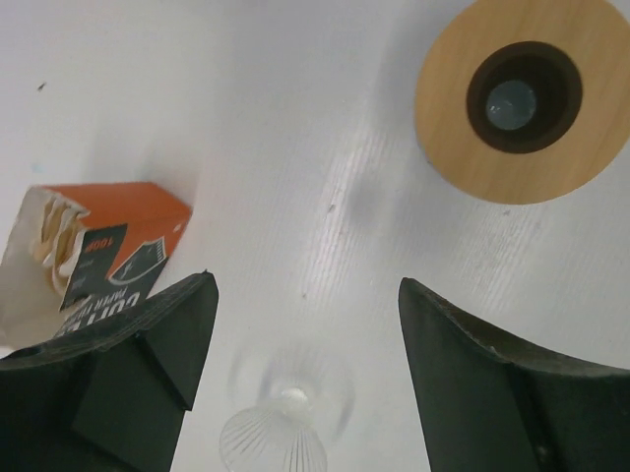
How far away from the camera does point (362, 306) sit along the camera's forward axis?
0.367m

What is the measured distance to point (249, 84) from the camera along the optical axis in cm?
34.8

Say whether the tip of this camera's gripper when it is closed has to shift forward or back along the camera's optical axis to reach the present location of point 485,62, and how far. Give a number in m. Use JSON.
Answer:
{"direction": "forward", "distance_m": 0.064}

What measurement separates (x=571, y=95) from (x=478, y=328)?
0.186 m

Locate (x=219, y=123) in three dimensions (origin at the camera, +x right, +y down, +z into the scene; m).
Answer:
(-0.094, -0.109, 0.361)

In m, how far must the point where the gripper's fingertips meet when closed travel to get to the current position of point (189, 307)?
0.047

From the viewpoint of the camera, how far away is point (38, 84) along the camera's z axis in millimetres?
391

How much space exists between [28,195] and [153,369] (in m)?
0.243

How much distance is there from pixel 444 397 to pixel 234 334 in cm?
33.3

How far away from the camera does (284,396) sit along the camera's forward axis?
15.82 inches

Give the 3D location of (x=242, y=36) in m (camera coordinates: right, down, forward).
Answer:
(-0.068, -0.181, 0.341)

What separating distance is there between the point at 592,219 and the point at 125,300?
42.1 centimetres

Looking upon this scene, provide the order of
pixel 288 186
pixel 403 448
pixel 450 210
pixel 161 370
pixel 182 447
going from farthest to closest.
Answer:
pixel 182 447 → pixel 403 448 → pixel 288 186 → pixel 450 210 → pixel 161 370

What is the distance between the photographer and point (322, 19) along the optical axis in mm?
326

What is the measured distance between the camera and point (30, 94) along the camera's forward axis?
0.395m

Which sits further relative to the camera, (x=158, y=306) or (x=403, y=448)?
(x=403, y=448)

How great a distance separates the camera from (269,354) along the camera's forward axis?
39.6cm

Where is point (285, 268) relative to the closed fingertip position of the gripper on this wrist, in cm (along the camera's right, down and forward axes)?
(-2.8, 1.2, 22.5)

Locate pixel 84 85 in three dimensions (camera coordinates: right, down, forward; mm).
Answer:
(-235, -155, 381)

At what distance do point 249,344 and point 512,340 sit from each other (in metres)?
0.345

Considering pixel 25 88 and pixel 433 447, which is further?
pixel 25 88

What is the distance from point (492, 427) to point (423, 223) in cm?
28.4

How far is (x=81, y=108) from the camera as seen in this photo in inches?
15.20

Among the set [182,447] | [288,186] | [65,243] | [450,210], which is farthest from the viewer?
[182,447]

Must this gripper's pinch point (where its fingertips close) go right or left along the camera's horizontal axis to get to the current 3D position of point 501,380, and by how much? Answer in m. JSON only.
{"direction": "right", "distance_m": 0.035}

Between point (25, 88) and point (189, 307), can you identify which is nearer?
point (189, 307)

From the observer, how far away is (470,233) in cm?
33.5
